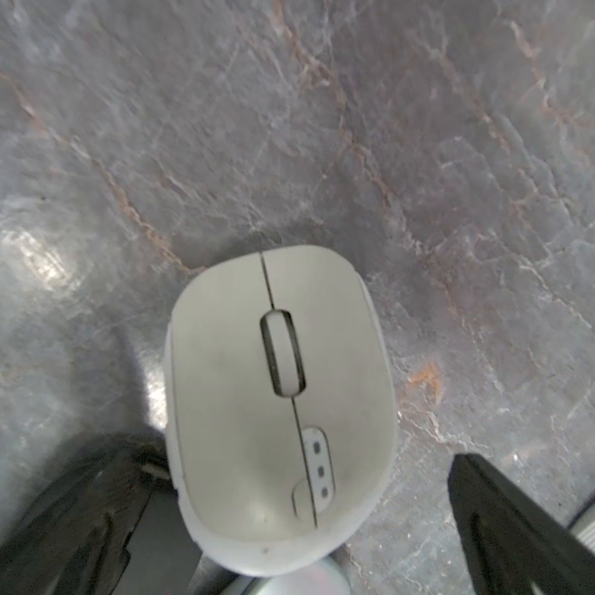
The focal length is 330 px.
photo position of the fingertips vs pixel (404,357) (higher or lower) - Lower
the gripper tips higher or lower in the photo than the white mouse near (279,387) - Lower
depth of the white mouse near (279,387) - 8.5 cm
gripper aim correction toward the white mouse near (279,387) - Left 0.2 cm; up 2.8 cm
